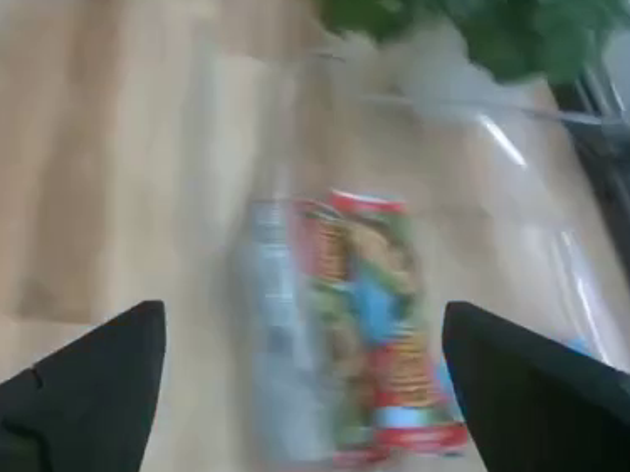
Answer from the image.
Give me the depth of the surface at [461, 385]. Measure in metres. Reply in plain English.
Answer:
The depth is 0.103 metres.
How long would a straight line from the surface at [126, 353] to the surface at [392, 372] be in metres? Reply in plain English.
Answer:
Estimated: 0.197 metres.
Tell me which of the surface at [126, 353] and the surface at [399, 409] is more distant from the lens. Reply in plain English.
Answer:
The more distant is the surface at [399, 409].
